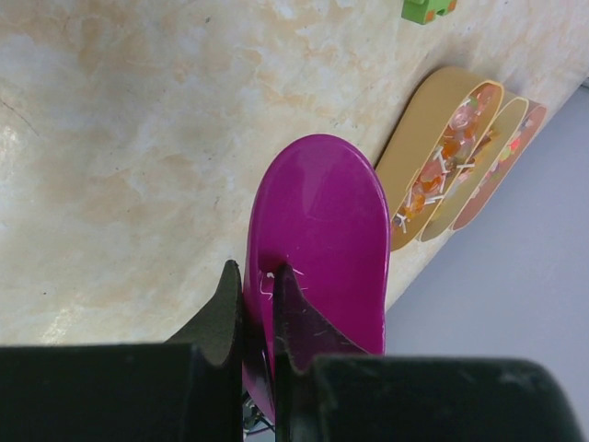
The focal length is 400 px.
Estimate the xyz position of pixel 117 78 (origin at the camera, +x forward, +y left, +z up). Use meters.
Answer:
(0.167, 0.077, 0.062)

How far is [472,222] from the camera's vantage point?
2.736ft

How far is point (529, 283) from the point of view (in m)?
0.768

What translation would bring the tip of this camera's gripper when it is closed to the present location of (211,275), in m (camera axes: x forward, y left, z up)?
(0.160, 0.054, -0.024)

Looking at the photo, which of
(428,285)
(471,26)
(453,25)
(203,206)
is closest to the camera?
(203,206)

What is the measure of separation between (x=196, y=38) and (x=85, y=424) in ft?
0.611

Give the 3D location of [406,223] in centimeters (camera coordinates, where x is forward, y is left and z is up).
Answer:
(46.0, -12.5, -0.3)

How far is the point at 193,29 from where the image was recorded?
0.588 feet

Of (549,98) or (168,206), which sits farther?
(549,98)

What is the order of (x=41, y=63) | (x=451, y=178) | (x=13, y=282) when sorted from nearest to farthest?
1. (x=41, y=63)
2. (x=13, y=282)
3. (x=451, y=178)

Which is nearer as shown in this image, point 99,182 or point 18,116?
point 18,116

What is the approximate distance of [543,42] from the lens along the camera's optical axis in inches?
19.78

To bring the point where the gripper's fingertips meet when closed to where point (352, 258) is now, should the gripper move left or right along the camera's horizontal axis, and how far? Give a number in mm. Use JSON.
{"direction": "right", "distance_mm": 35}

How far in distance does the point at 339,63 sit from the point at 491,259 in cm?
66.9

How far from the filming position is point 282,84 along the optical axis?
0.786 feet

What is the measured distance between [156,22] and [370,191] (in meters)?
0.115

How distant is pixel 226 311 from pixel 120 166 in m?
0.132

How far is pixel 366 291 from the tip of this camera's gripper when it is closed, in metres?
0.044

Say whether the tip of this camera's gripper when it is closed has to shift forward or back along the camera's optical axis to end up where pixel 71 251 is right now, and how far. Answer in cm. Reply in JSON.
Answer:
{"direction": "forward", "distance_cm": 5.5}

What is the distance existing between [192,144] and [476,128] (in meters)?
0.287

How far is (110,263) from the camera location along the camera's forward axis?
0.228 meters

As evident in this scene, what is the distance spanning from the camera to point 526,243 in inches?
30.97

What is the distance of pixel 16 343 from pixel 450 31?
1.269ft

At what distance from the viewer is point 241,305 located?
10.3 cm

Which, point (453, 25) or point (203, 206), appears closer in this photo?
point (203, 206)

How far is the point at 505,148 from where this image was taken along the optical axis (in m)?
0.498

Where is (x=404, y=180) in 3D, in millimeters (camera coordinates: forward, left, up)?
(363, -97, 36)
